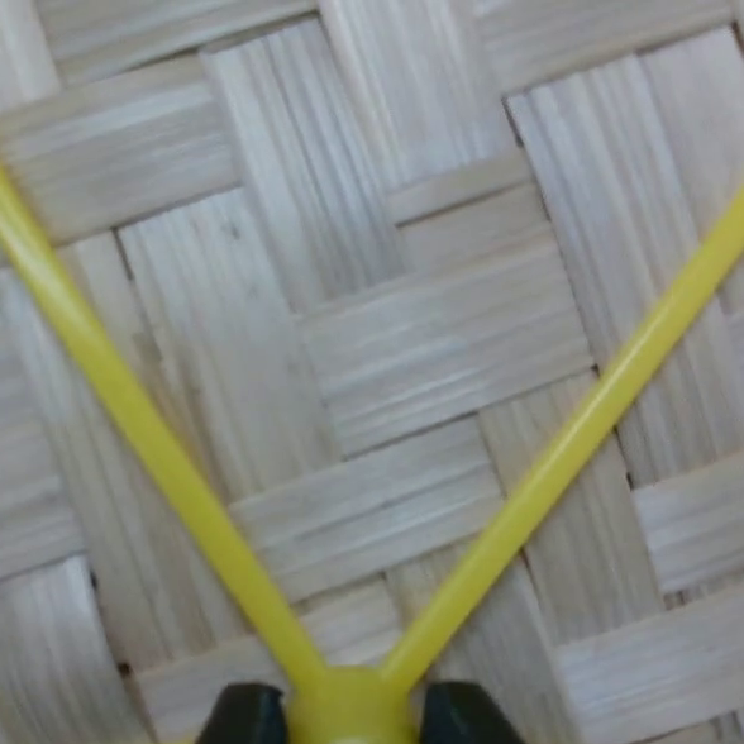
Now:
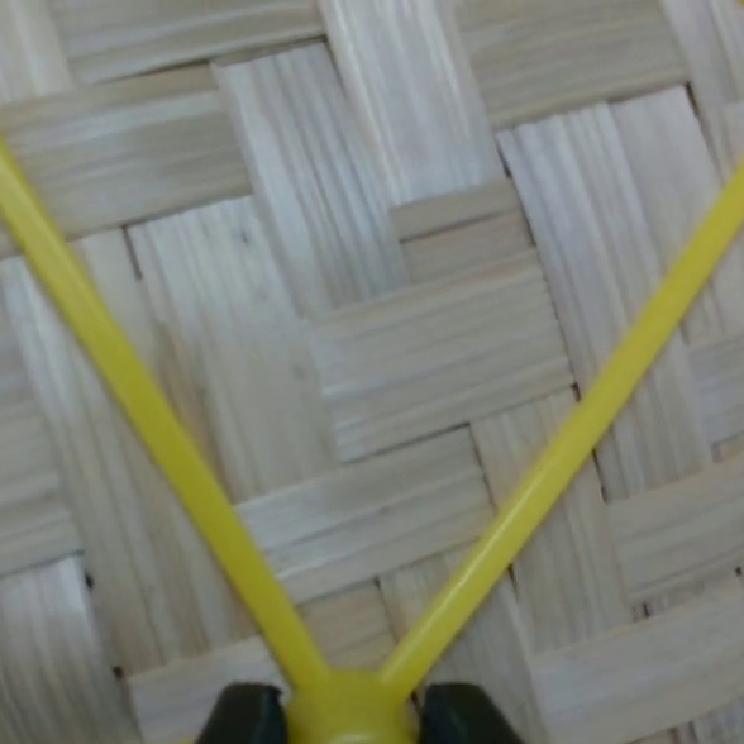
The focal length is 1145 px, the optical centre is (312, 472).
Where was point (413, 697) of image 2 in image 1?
moved
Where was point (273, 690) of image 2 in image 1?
on the gripper
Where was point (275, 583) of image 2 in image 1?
moved
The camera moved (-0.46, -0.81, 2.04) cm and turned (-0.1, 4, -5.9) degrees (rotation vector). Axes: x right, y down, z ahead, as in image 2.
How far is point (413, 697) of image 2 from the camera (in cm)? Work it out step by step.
Match in image 1: it moved, so can't triangulate
Estimated depth ≈ 12.1 cm
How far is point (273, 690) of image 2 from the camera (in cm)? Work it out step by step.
Match in image 1: it moves with the camera, so can't triangulate
Estimated depth ≈ 11.3 cm
